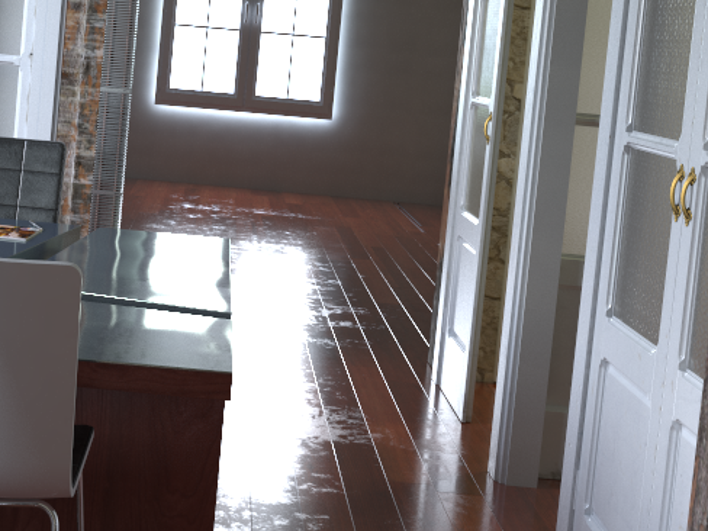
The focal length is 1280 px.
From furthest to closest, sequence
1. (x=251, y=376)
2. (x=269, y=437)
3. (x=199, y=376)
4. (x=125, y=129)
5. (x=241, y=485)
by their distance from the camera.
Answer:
(x=251, y=376), (x=125, y=129), (x=269, y=437), (x=241, y=485), (x=199, y=376)

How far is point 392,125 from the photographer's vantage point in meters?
11.5

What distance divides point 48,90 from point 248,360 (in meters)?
1.42

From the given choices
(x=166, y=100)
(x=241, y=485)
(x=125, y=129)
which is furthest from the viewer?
(x=166, y=100)

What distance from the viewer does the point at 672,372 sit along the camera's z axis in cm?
279

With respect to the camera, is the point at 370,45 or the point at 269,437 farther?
the point at 370,45

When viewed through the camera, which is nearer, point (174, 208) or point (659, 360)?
point (659, 360)

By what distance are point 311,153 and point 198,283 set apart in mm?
8129

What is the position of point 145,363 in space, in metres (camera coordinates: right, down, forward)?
(-0.42, 0.20, 2.58)

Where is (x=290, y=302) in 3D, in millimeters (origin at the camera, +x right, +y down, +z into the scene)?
(-327, 188, 6677)

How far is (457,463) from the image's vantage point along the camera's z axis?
439 cm

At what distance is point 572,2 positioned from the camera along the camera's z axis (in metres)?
3.98

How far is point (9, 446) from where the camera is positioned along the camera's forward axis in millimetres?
2263

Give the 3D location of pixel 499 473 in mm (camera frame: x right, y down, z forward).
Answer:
(450, 647, 4232)

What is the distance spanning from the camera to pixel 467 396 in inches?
191

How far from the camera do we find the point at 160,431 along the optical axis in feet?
10.0

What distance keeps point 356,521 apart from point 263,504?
0.88 ft

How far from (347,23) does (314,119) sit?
2.96 feet

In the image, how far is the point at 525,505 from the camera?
406cm

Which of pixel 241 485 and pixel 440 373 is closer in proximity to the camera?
pixel 241 485

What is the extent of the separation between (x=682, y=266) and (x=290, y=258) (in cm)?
535

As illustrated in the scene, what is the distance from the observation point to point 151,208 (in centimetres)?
958

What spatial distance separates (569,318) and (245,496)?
3.97 ft
